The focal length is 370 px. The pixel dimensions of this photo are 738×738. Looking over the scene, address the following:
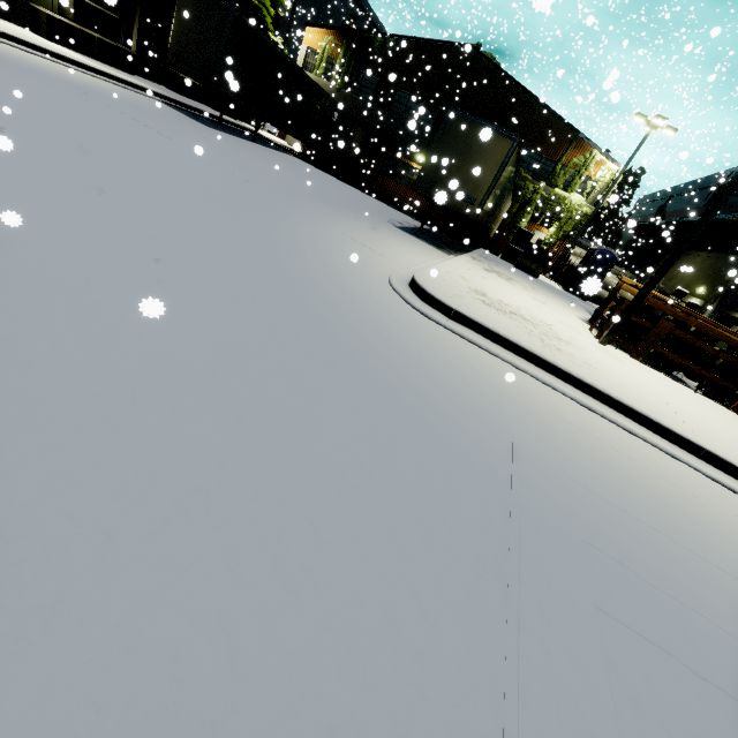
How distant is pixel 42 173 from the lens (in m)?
4.32

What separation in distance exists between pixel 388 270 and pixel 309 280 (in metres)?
2.94

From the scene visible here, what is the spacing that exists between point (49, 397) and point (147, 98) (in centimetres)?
1876

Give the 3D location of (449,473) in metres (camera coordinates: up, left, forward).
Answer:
(-0.80, -0.62, 2.83)

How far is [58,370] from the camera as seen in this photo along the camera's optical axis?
210 cm

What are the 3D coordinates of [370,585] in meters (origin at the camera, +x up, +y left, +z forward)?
(-1.07, -0.01, 1.83)

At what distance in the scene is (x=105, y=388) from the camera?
214 centimetres

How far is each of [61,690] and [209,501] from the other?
0.79 m

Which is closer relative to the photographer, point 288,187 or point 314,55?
point 288,187

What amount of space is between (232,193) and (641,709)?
28.9ft

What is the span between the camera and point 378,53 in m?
25.8

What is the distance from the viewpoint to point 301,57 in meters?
27.8

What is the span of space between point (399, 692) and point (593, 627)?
139 centimetres

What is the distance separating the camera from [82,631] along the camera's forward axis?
126 centimetres

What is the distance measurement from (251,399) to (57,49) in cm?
1979

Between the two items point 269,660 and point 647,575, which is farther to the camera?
point 647,575

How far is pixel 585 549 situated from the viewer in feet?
9.01

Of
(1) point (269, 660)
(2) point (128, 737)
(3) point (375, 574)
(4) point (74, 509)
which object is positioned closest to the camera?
(2) point (128, 737)

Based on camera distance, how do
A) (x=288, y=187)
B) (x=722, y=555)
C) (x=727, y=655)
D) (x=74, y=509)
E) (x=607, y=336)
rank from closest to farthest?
(x=74, y=509) < (x=727, y=655) < (x=722, y=555) < (x=607, y=336) < (x=288, y=187)

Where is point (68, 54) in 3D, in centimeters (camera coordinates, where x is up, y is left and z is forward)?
(1177, 1125, 1382)

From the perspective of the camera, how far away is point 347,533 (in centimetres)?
202

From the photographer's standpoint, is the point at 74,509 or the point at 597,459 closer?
the point at 74,509

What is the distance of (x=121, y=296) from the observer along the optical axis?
2.96 m
